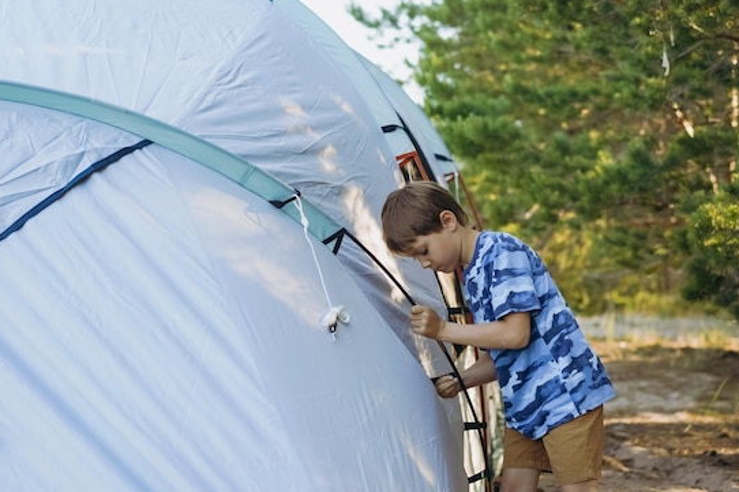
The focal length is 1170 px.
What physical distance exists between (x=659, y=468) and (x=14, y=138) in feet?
12.7

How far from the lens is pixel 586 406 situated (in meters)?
3.46

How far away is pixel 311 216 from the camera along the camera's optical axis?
3.69 metres

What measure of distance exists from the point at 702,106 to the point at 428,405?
4.14m

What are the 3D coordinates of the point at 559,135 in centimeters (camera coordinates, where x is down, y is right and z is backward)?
(-72, 125, -765)

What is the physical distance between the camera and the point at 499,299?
3404 millimetres

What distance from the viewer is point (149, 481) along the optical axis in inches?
126

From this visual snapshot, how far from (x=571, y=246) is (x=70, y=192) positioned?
29.0 feet

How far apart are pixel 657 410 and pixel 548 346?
4.47 meters

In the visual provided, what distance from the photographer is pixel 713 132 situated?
6.30 meters

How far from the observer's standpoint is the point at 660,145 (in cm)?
815

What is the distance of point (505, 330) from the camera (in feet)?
11.1

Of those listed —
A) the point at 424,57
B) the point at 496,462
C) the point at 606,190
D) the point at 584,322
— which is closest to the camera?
the point at 496,462

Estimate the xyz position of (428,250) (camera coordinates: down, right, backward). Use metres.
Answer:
(0.01, 0.18, -3.52)

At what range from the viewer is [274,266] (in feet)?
11.4

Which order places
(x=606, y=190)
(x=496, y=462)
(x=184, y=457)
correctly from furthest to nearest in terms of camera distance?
(x=606, y=190) > (x=496, y=462) > (x=184, y=457)

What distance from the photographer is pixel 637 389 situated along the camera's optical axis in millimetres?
8528

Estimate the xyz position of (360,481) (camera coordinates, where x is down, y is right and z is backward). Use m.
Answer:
(0.67, -0.03, -3.31)

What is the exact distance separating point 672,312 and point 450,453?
10030 millimetres

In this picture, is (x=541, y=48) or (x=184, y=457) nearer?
(x=184, y=457)

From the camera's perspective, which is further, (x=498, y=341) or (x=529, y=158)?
(x=529, y=158)

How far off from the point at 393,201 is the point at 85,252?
3.00 feet

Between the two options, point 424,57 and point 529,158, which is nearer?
point 529,158
